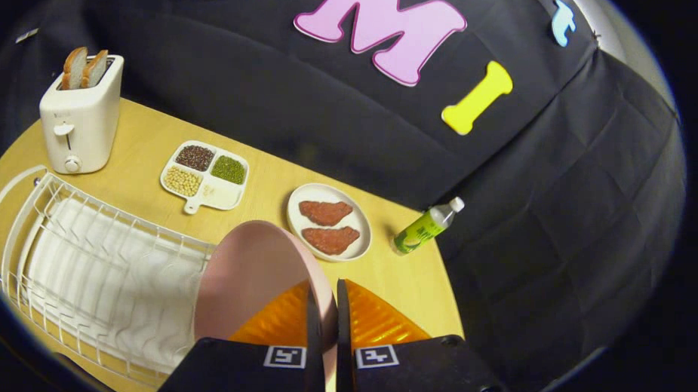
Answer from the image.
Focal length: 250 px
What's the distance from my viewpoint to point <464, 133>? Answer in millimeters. 759
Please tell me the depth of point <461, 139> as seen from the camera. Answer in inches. 30.7
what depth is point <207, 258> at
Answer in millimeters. 303
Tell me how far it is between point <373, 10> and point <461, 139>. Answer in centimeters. 56.6
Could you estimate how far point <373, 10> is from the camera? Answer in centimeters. 38.6
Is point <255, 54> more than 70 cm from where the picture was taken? No
